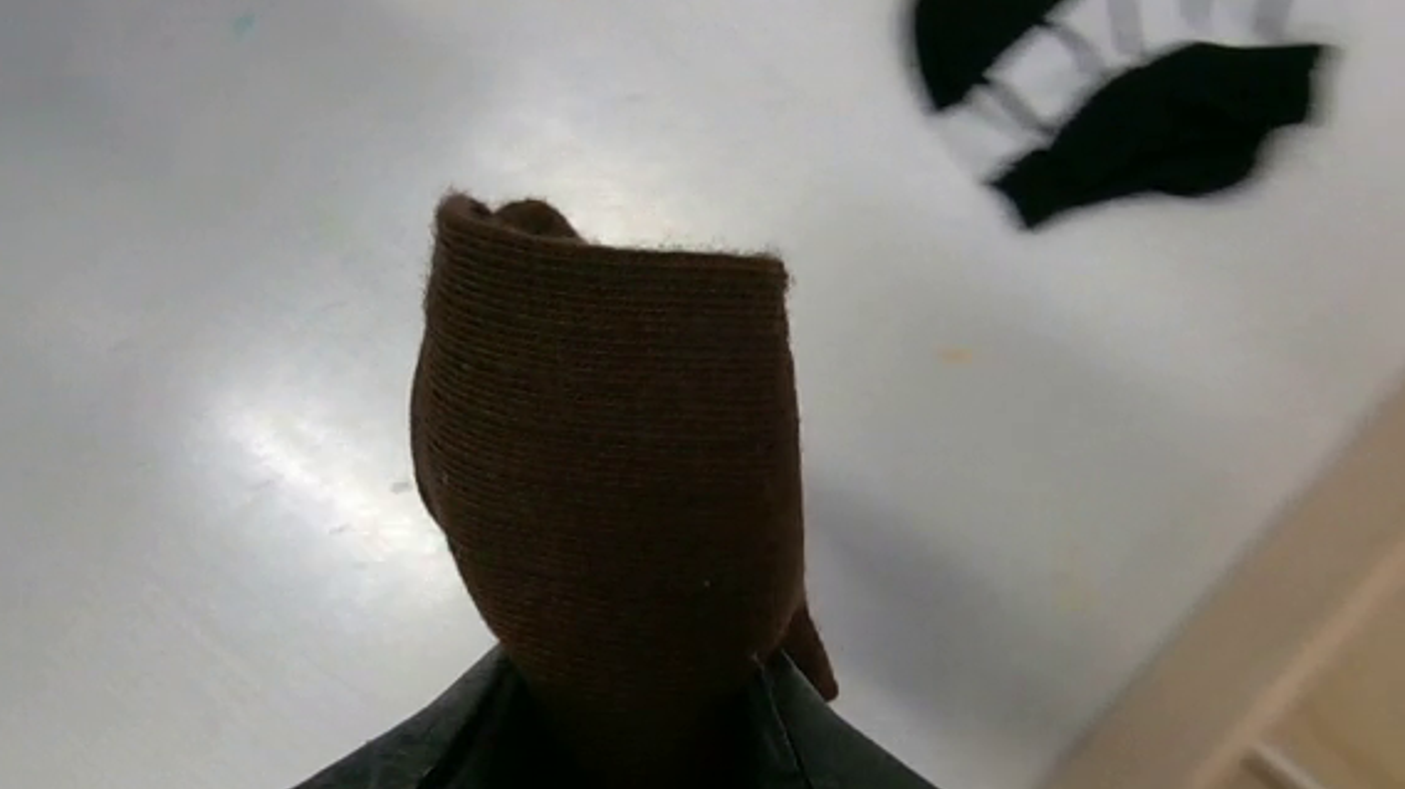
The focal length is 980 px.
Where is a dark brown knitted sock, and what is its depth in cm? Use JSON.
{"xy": [609, 406], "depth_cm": 10.1}
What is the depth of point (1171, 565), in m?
0.257
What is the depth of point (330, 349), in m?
0.265
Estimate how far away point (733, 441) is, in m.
0.104
